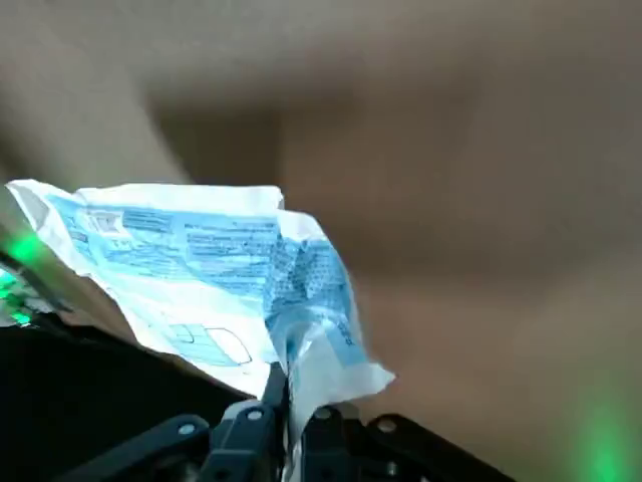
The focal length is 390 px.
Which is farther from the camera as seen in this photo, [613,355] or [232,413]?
[613,355]

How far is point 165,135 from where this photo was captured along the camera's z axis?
205mm

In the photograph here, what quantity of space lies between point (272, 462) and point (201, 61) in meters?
0.150

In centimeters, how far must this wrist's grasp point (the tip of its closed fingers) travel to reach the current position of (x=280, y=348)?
3.5

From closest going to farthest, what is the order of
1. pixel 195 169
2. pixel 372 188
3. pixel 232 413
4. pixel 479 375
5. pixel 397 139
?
1. pixel 232 413
2. pixel 397 139
3. pixel 372 188
4. pixel 195 169
5. pixel 479 375

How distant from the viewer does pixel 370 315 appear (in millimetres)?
246

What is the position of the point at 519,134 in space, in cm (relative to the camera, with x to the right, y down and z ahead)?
(6.4, -3.5, 12.6)

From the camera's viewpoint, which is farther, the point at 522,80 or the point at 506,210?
the point at 506,210

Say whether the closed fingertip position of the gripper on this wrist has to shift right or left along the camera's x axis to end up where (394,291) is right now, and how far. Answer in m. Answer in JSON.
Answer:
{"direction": "right", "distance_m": 0.049}

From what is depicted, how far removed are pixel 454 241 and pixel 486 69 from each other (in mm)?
76

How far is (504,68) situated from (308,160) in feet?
0.282

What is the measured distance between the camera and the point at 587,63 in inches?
4.11

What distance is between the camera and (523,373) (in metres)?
0.220

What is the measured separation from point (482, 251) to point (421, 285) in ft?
0.142

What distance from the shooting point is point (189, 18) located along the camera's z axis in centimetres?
14.8

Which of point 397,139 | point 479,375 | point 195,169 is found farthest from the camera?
point 479,375

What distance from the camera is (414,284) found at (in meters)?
0.205

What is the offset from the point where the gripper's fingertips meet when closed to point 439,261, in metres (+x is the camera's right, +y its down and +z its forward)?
(0.064, -0.046, 0.029)

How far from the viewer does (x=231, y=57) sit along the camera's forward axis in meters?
0.153

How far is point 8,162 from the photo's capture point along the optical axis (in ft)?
1.056

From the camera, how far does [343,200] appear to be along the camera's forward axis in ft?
0.599

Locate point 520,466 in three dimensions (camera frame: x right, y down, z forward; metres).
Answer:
(0.161, 0.182, 0.313)

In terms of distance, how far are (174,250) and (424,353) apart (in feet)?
0.581

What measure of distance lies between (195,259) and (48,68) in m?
0.158

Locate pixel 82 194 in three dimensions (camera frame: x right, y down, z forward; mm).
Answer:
(-97, -20, 156)

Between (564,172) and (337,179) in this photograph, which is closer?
(564,172)

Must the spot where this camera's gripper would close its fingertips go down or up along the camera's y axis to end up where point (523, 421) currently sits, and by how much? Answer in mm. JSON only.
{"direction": "down", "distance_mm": 66}
